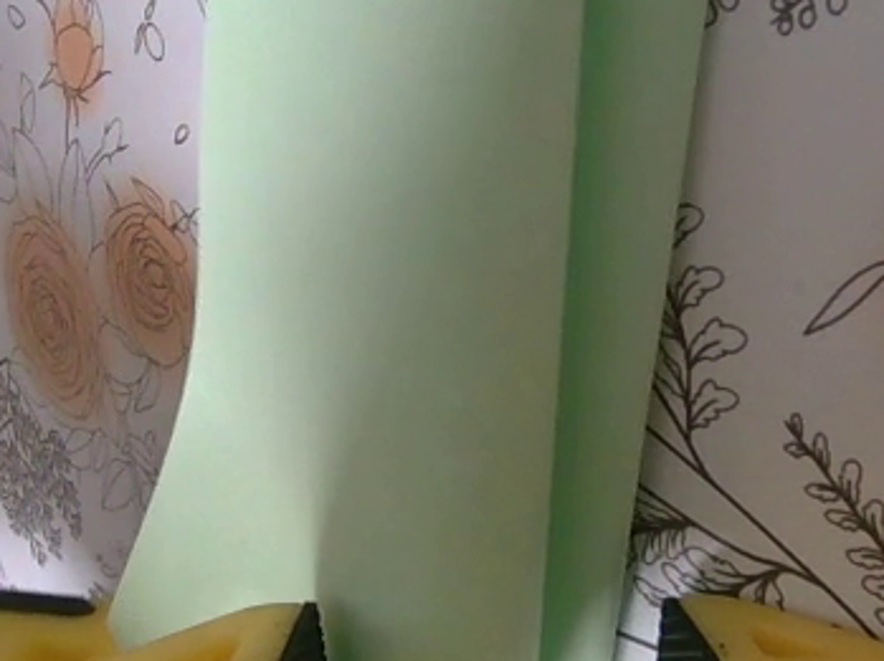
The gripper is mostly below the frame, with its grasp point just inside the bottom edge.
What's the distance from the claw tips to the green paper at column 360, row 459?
Roughly 0.024 m.

